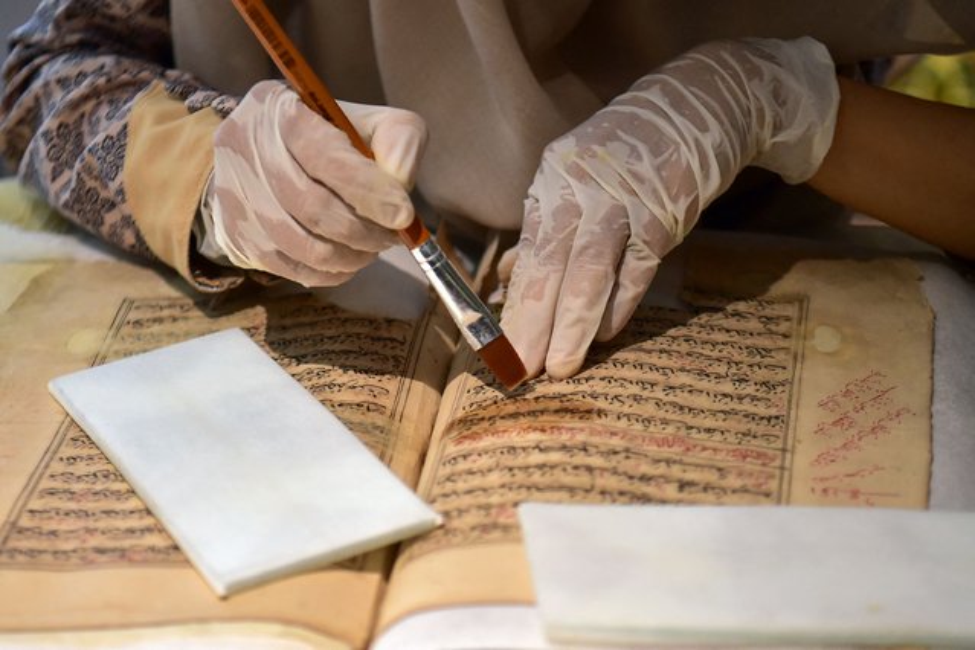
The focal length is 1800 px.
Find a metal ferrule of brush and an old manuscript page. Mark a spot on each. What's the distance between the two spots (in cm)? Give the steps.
Metal ferrule of brush: at (456, 295), depth ~ 69.3 cm
Old manuscript page: at (687, 417), depth ~ 68.7 cm
Gap across the image ~ 10.0 cm
Depth gap = 69.3 - 68.7 = 0.6 cm
Distance = sqrt(gap across the image**2 + depth gap**2) = sqrt(10.0**2 + 0.6**2) = 10.0 cm
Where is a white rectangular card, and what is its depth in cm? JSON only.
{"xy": [238, 461], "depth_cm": 65.6}
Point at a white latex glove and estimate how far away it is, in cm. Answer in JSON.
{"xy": [655, 185], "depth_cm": 73.8}
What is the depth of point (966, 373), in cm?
71.2
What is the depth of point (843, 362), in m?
0.719
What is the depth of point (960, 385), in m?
0.704
